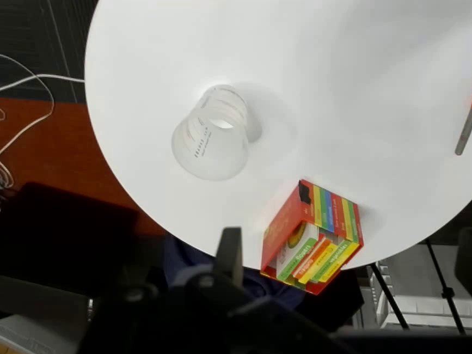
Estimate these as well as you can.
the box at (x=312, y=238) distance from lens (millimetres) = 554
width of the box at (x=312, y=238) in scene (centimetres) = 14.3
